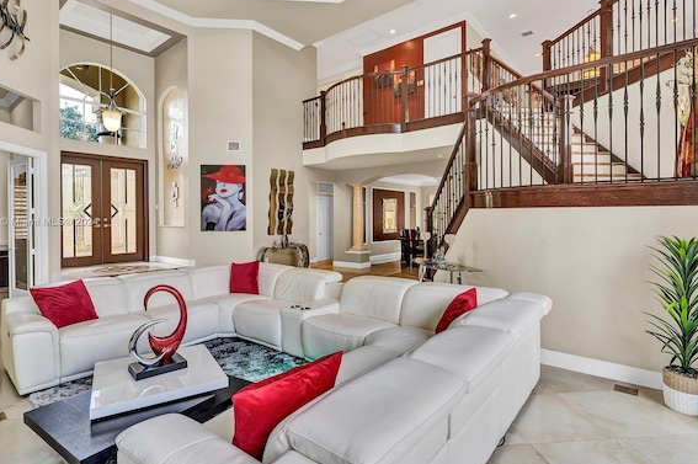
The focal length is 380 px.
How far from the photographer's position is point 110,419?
6.45ft

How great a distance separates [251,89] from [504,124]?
4637mm

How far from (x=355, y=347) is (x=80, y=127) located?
7008 millimetres

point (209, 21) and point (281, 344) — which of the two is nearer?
point (281, 344)

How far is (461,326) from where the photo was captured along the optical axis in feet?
6.90

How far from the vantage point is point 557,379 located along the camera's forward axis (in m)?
3.18

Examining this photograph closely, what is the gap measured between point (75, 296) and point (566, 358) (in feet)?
14.1

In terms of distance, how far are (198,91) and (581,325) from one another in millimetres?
6763

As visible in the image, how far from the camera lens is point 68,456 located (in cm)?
169

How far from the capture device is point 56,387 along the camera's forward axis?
2.85 m

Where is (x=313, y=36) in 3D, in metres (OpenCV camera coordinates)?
(-0.74, -4.02, 7.74)

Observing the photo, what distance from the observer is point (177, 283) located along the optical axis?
4.03m

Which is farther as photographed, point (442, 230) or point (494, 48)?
point (494, 48)

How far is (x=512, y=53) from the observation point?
9745mm

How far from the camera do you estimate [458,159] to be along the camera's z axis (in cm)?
508

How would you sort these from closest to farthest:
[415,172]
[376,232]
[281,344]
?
[281,344] → [415,172] → [376,232]

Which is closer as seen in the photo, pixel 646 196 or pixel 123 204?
pixel 646 196

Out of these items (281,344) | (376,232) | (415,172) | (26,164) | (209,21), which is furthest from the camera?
(376,232)

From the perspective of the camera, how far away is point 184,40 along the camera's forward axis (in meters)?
7.02

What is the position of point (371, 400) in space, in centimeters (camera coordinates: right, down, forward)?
(7, 51, 118)

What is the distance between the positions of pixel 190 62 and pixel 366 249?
5.73m

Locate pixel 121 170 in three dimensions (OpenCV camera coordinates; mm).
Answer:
(-4546, -1228, 7428)

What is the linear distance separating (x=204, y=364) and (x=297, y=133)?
6360mm
